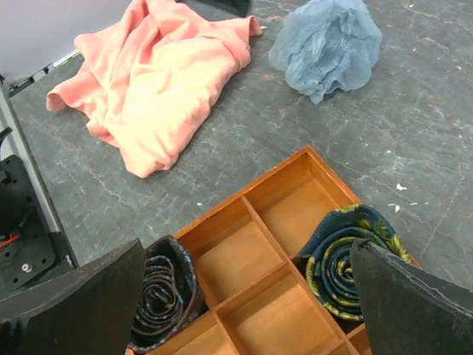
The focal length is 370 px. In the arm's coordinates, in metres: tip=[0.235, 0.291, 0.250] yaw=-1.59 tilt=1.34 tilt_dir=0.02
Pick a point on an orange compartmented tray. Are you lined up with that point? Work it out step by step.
Orange compartmented tray: at (266, 354)
Going straight down, the gripper lands at: (294, 327)
Offset right in the image ~ -0.028 m
Offset up in the image ~ -0.024 m
Image right, in the arm's axes = (cos(yaw), sin(yaw)) = (cos(-1.59), sin(-1.59)) = (-0.019, -1.000)
Image up, in the arm's axes = (-sin(yaw), cos(yaw)) = (1.000, -0.019)
Move = offset right * image right + offset up * image up = -0.028 * (-0.019, -1.000) + (-0.024) * (1.000, -0.019) = (-0.023, 0.028) m
New position = tip + move = (0.235, 0.291) + (-0.023, 0.028) = (0.212, 0.319) m
Length of the move = sqrt((-0.023)**2 + 0.028**2) = 0.036 m
Lined up (within 0.02 m)? 0.036 >= 0.02, so no
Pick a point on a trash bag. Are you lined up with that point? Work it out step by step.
Trash bag: at (325, 47)
Going straight down, the gripper lands at: (294, 327)
Offset right in the image ~ 0.057 m
Offset up in the image ~ 0.277 m
Image right, in the arm's axes = (cos(yaw), sin(yaw)) = (cos(-1.59), sin(-1.59)) = (-0.019, -1.000)
Image up, in the arm's axes = (-sin(yaw), cos(yaw)) = (1.000, -0.019)
Move = offset right * image right + offset up * image up = 0.057 * (-0.019, -1.000) + 0.277 * (1.000, -0.019) = (0.276, -0.062) m
New position = tip + move = (0.235, 0.291) + (0.276, -0.062) = (0.511, 0.229) m
Length of the move = sqrt(0.276**2 + (-0.062)**2) = 0.283 m
Lined up (within 0.02 m)? 0.283 >= 0.02, so no
